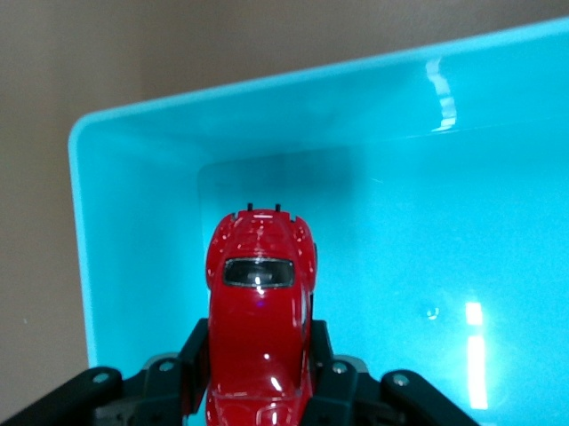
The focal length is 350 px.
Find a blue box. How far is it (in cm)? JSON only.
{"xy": [427, 223], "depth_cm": 21.1}
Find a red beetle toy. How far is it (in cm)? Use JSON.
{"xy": [260, 329], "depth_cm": 12.8}
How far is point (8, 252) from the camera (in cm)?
28.8
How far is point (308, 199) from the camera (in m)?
0.229
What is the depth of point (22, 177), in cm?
28.3
